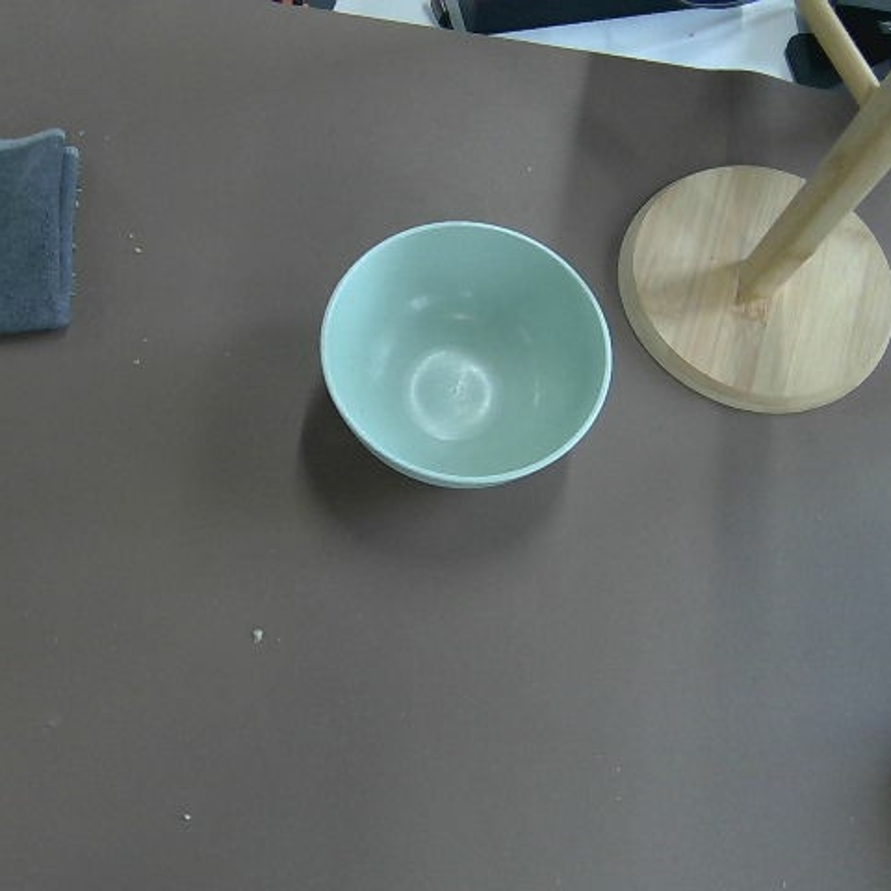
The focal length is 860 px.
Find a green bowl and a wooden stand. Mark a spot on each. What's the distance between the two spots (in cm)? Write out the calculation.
Green bowl: at (464, 348), depth ≈ 44.1 cm
Wooden stand: at (758, 292), depth ≈ 45.6 cm
Gap across the image ≈ 16.0 cm
Depth gap = 45.6 − 44.1 = 1.5 cm
Distance = √(gap across the image² + depth gap²) = √(16.0² + 1.5²) = 16.1 cm
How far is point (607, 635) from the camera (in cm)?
40.6
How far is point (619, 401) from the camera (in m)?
0.45
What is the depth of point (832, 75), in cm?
64.7
